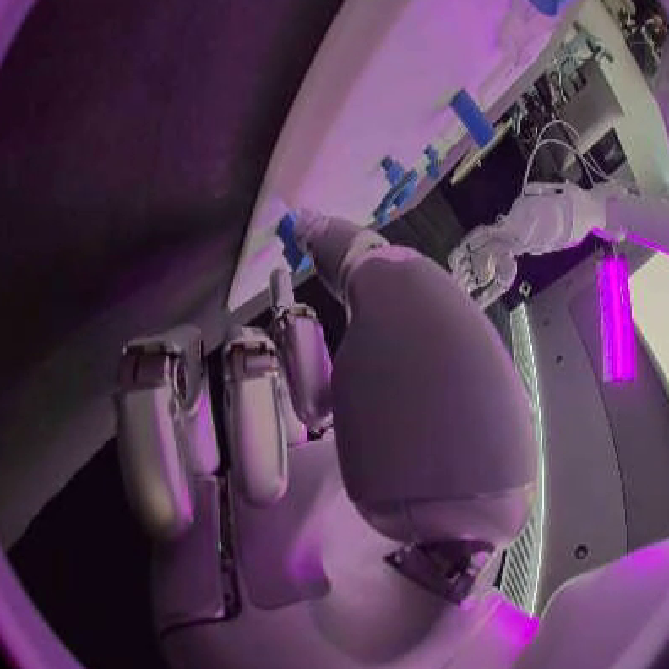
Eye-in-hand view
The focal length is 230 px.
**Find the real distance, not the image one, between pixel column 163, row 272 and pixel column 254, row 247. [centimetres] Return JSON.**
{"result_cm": 6}

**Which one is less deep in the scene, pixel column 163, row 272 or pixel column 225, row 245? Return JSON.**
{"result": "pixel column 163, row 272"}

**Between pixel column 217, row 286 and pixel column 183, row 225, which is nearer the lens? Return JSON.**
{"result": "pixel column 183, row 225"}

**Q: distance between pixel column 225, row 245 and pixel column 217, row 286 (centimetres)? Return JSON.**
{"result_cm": 4}

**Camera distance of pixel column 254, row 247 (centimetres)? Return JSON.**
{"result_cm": 13}

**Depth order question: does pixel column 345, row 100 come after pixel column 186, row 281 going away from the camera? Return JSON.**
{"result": false}

